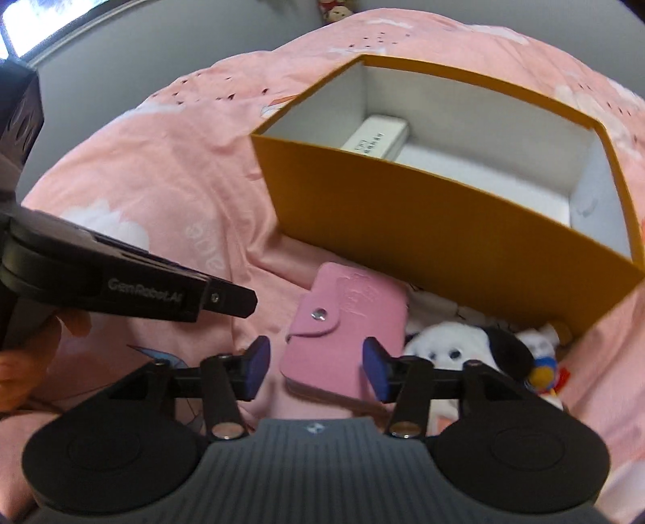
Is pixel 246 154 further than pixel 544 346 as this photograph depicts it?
Yes

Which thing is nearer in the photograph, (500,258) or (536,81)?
(500,258)

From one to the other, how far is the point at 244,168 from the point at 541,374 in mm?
303

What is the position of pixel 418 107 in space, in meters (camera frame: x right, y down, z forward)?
(0.108, -0.162, 0.258)

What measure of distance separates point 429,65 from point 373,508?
1.029 feet

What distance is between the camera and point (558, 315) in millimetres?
154

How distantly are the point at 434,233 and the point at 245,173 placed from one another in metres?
0.20

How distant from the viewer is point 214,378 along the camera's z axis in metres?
0.08

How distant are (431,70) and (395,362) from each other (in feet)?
0.89

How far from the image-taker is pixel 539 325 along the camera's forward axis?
172mm

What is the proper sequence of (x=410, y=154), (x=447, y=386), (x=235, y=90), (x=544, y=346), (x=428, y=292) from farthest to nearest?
(x=235, y=90) → (x=410, y=154) → (x=428, y=292) → (x=544, y=346) → (x=447, y=386)

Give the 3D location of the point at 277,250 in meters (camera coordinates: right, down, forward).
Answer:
(-0.026, -0.014, 0.232)

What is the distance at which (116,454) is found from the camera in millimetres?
42

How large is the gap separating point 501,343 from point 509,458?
5.04 inches

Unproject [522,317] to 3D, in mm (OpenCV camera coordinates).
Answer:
(152, 34, 177)

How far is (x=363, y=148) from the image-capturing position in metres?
0.27

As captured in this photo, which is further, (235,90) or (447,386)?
(235,90)

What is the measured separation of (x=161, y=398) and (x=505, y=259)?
17.7 centimetres

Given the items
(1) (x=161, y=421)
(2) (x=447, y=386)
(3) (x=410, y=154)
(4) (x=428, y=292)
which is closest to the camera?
(1) (x=161, y=421)

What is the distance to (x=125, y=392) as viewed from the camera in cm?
6.7

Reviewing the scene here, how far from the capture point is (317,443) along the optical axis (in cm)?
5.2

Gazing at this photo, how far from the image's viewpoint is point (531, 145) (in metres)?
0.24

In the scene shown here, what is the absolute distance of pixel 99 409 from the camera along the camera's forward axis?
0.05m
